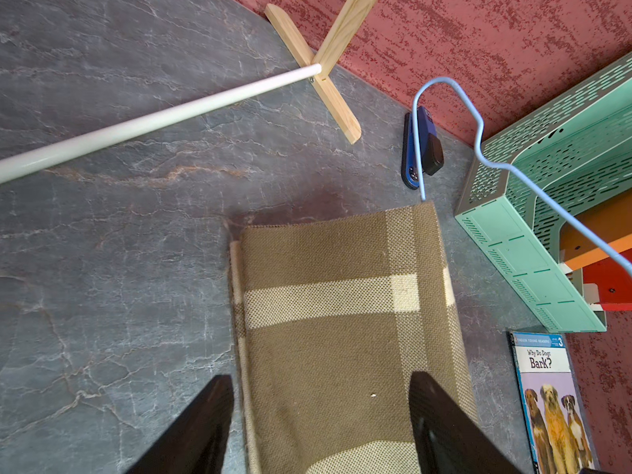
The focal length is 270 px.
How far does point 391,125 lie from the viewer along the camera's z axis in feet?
1.565

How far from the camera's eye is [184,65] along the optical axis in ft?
1.006

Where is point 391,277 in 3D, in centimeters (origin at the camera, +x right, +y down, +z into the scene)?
(5.8, 2.9, 20.3)

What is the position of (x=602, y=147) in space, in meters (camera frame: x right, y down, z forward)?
(0.491, -0.144, 0.441)

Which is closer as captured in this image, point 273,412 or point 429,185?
point 273,412

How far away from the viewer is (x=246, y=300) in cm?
24.0

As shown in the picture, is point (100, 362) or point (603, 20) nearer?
point (100, 362)

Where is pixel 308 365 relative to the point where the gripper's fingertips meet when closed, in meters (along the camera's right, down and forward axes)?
(-0.008, 0.047, 0.119)

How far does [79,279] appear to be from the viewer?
0.210m

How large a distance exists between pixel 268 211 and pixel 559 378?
599mm

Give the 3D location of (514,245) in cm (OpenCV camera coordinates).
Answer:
(35.5, 1.4, 46.7)

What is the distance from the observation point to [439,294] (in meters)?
0.190

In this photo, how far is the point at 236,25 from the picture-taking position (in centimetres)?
36.3

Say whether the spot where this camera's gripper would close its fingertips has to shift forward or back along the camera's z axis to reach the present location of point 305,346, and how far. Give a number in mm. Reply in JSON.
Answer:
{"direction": "forward", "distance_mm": 121}

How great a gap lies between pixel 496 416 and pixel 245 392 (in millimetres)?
397

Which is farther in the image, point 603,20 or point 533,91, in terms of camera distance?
point 533,91

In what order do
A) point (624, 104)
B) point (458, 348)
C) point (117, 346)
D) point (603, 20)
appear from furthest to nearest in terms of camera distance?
point (624, 104) > point (603, 20) > point (117, 346) > point (458, 348)

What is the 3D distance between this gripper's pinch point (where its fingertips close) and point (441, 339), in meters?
0.127

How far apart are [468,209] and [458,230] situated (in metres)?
0.041

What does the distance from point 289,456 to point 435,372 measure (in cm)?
13.2

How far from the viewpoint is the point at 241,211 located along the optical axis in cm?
29.1

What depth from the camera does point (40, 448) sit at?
6.93 inches

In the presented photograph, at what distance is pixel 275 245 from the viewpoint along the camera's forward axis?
23.7 centimetres

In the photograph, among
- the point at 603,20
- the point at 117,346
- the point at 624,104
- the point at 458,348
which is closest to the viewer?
the point at 458,348

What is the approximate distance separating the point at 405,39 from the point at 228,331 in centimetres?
49.3

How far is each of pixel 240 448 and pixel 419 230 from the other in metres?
0.225

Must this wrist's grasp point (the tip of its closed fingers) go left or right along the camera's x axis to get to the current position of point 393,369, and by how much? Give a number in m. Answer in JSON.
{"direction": "right", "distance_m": 0.055}
